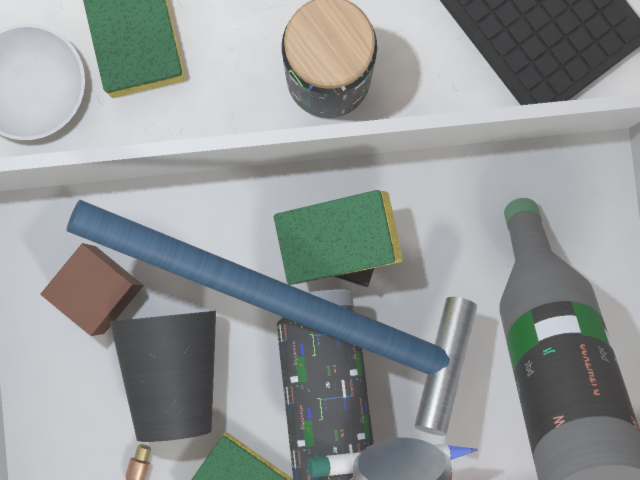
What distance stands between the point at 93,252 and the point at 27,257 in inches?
3.52

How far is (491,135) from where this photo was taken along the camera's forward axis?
0.907 meters

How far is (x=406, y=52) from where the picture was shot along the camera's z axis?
0.955 m

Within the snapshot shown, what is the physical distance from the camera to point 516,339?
2.618 ft

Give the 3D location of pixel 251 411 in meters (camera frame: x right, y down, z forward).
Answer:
(-0.060, 0.151, 0.934)

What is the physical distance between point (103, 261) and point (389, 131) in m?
0.263

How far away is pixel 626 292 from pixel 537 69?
0.698 feet

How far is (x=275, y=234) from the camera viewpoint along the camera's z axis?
0.943 metres

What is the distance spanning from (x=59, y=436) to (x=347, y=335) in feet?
0.959

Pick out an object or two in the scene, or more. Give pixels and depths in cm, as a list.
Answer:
- cube (91, 289): 88.5 cm
- bottle (564, 363): 75.1 cm

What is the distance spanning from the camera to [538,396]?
0.747m

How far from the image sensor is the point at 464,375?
3.070ft

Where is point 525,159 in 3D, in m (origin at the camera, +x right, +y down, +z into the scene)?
(0.183, -0.072, 0.946)

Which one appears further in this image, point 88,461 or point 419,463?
point 88,461

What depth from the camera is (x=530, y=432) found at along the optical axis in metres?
0.746

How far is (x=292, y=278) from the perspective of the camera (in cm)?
86.4

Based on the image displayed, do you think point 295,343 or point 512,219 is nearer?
point 295,343

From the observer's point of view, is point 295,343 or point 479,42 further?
point 479,42
